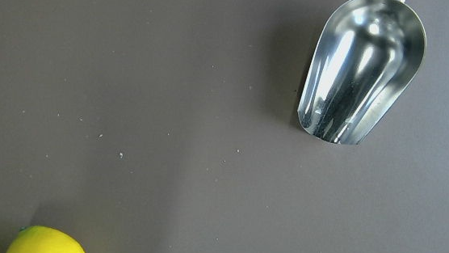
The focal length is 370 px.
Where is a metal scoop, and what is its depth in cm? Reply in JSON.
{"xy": [369, 52], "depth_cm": 36.2}
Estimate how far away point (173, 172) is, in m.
0.365
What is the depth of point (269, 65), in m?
0.378
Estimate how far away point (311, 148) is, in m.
0.374
